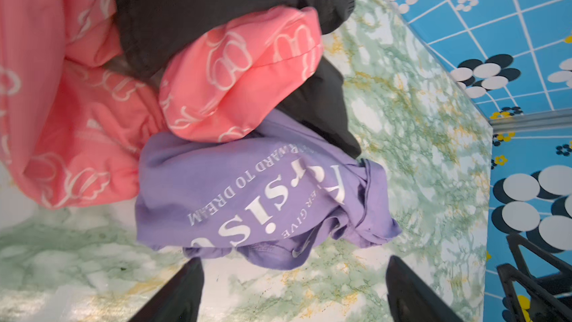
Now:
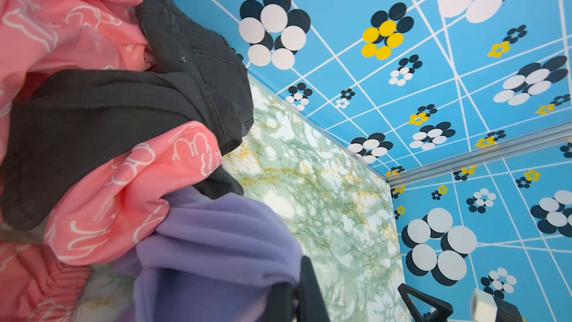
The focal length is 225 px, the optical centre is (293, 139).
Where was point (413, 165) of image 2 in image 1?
[539, 107]
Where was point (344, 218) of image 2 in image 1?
[434, 149]
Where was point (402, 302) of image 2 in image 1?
[479, 252]
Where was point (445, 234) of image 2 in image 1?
[562, 197]
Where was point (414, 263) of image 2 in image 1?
[503, 219]
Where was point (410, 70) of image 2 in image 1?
out of view
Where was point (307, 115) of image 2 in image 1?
[409, 21]
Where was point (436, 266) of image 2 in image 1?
[535, 229]
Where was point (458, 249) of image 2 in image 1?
out of view
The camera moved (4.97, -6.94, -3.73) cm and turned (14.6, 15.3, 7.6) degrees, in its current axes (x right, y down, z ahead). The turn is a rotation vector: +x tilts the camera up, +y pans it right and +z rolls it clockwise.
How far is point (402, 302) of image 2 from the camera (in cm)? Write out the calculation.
In image 1: (479, 252)
Lens distortion: small, but non-square pixels can throw off triangulation
Depth by eye ≈ 66.6 cm
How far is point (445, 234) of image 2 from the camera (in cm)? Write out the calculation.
In image 1: (562, 197)
Lens distortion: small, but non-square pixels can throw off triangulation
Depth by eye ≈ 74.5 cm
